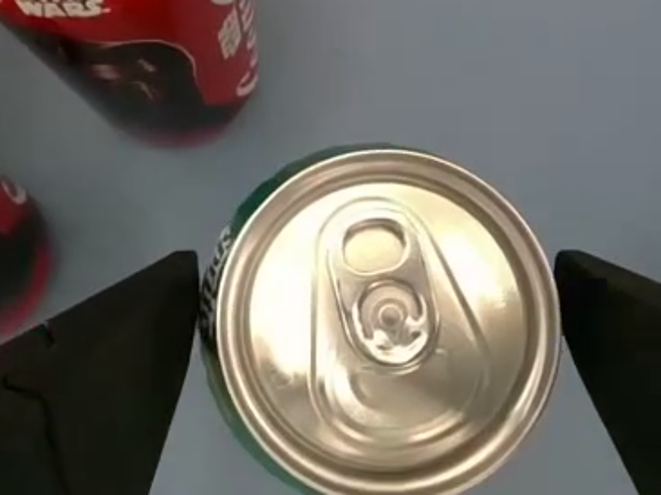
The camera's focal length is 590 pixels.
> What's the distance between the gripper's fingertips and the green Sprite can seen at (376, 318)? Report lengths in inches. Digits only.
0.8
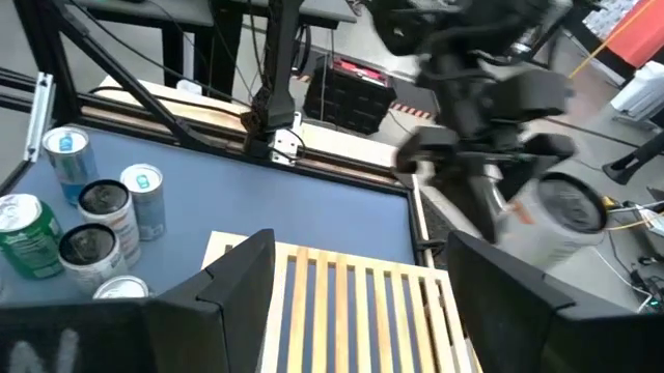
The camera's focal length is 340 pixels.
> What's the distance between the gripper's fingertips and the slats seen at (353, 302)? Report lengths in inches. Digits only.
14.3
